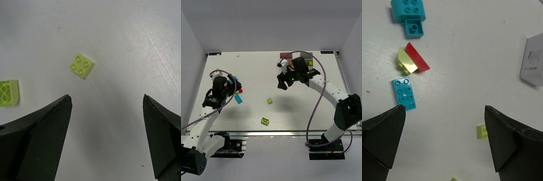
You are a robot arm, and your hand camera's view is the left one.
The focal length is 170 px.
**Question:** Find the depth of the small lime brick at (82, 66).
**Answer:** The camera is 289 mm from the small lime brick at (82, 66).

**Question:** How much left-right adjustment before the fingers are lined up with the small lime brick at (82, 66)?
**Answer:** It comes to 49 mm to the left.

